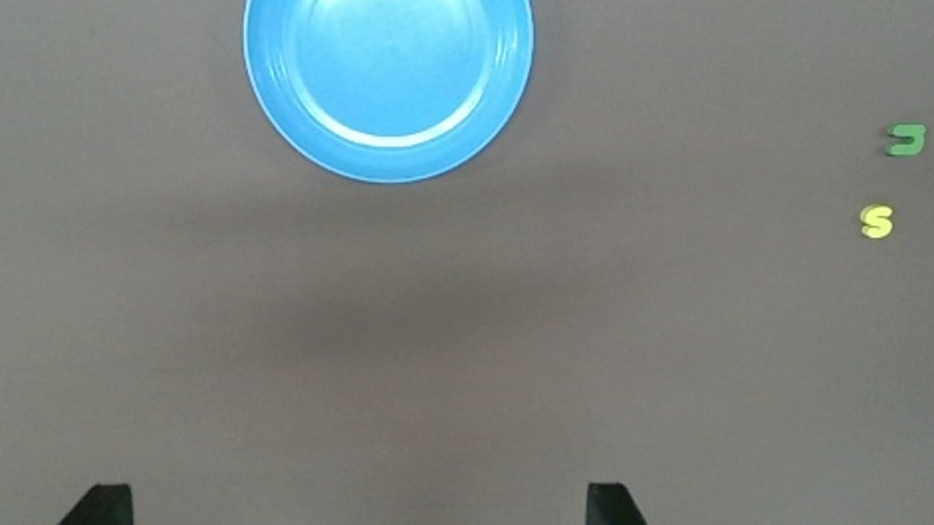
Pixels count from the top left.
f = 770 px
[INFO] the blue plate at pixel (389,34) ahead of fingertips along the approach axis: 39.2 cm.
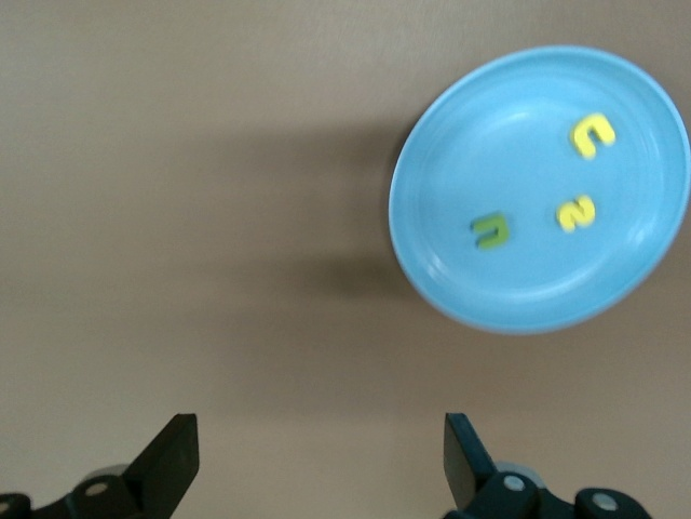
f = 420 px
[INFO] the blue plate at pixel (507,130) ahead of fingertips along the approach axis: 13.2 cm.
